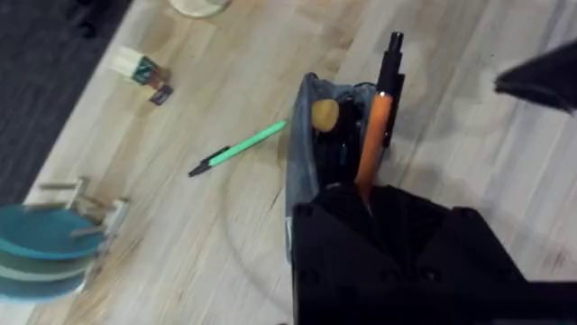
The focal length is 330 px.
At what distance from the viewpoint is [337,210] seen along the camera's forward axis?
16.4cm

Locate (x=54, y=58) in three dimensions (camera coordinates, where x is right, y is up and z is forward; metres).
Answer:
(-1.016, 0.472, 1.441)

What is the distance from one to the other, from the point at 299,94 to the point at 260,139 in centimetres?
10.0

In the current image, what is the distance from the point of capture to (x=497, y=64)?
42.0cm

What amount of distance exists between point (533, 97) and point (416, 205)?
70 mm

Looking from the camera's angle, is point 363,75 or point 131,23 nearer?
point 363,75

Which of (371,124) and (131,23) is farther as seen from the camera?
(131,23)

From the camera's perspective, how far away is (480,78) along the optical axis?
42.0 centimetres

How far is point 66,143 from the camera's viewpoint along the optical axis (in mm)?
462

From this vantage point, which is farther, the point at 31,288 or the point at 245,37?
the point at 245,37

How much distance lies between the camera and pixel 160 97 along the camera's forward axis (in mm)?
439

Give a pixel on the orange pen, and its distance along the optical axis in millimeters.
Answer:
[374, 143], 187 millimeters

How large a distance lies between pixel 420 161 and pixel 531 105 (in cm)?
15.4

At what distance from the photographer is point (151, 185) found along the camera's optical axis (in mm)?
444

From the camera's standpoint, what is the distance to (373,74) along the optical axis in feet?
1.421

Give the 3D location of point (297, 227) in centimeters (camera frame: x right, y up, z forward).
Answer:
(0.5, -2.9, 15.5)

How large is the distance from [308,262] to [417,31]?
15.94 inches

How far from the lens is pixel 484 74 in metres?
0.420
